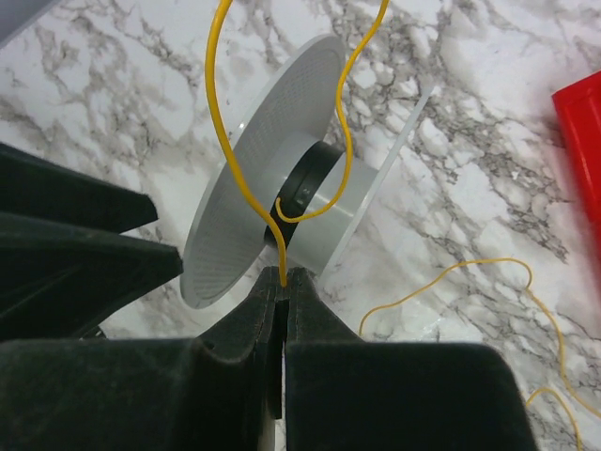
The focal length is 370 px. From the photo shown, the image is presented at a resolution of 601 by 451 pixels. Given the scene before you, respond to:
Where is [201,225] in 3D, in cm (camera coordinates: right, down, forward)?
(-4.9, -0.1, 17.7)

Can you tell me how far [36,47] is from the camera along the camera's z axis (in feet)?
1.305

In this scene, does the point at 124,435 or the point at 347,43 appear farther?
the point at 347,43

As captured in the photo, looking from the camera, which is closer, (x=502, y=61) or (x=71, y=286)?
(x=71, y=286)

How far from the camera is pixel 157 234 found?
364mm

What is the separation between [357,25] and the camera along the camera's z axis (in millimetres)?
375

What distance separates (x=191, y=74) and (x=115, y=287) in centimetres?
30.9

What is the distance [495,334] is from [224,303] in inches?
9.89

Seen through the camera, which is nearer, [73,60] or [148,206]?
[148,206]

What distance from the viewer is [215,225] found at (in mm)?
192

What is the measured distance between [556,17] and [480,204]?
0.674 ft

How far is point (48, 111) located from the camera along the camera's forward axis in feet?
1.273

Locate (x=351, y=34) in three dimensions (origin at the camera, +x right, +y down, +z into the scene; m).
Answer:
(0.050, -0.197, 0.374)

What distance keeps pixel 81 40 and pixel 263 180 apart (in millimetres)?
337

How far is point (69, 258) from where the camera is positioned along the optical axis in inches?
4.68

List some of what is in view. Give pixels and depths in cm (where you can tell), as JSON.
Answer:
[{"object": "spool", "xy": [272, 122], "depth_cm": 18.5}, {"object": "counter", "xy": [488, 113], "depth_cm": 35.5}, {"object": "cable", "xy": [208, 66]}]

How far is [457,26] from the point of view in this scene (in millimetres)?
367

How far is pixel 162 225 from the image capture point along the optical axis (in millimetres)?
365
